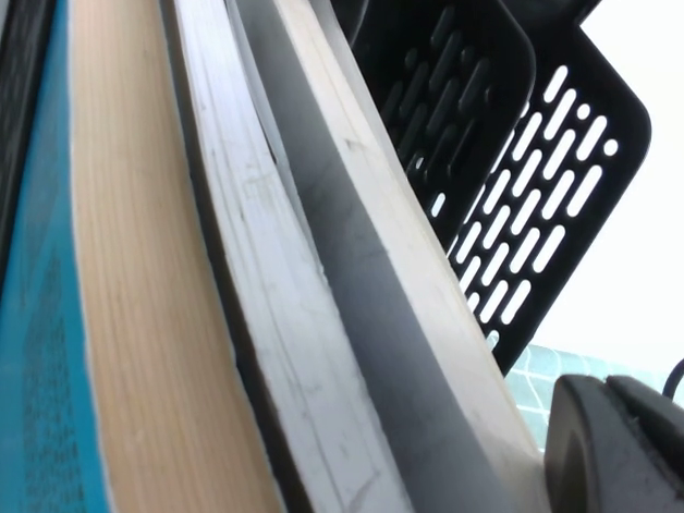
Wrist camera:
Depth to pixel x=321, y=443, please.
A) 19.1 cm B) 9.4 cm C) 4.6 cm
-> B
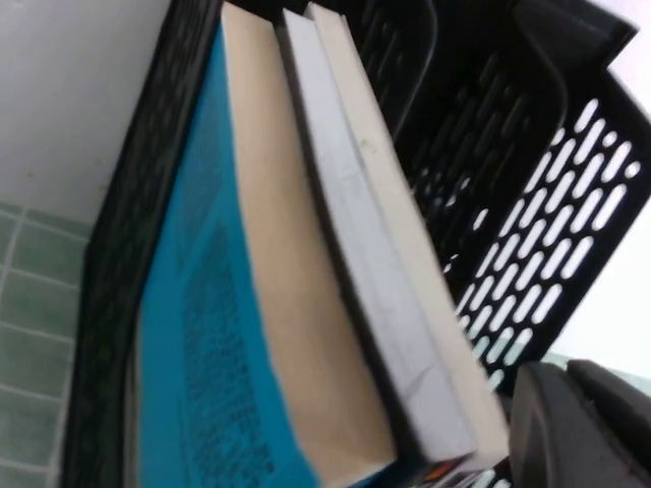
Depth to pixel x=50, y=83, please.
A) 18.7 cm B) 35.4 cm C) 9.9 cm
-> B
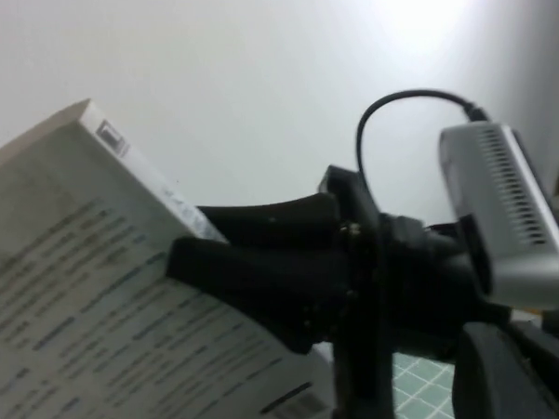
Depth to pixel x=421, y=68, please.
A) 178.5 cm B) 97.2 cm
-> B
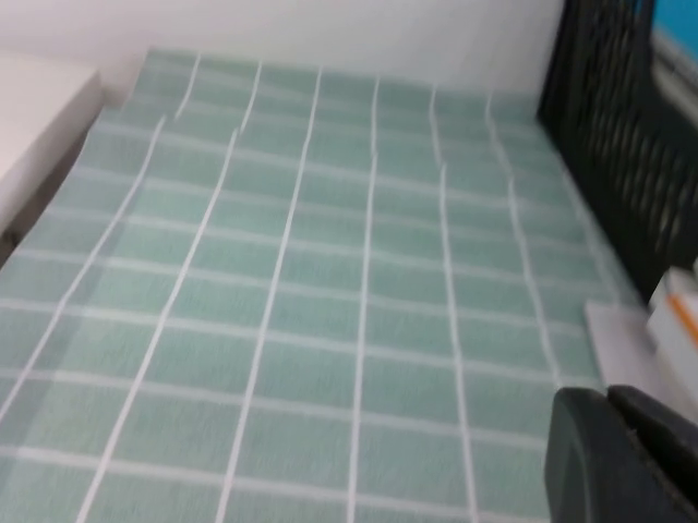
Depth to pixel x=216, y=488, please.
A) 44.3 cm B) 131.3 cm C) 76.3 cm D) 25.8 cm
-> D
